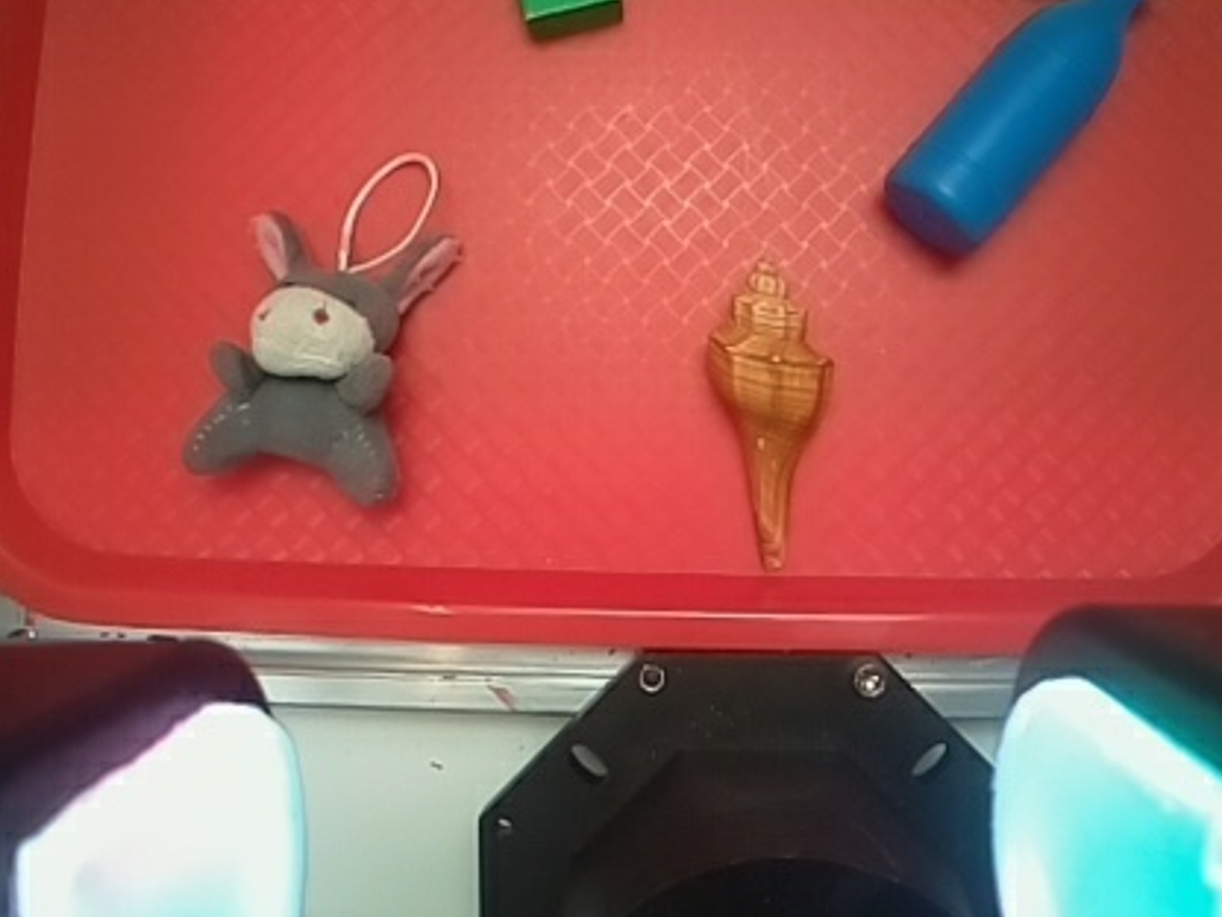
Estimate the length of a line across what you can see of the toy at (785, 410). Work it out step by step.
Physical size ≈ 2.7 cm
Edges: (735, 425), (826, 399)
Apparent size = √((826 − 735)² + (425 − 399)²) = 95 px
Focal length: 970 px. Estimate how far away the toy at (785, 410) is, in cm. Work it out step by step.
Distance from the camera = focal length × physical size ÷ apparent size = 970 × 2.7 ÷ 95 = 27.6 cm
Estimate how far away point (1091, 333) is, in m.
0.30
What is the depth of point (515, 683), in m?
0.30
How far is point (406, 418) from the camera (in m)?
0.30
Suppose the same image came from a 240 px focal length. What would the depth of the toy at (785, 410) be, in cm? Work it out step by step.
Distance from the camera = focal length × physical size ÷ apparent size = 240 × 2.7 ÷ 95 = 6.8 cm
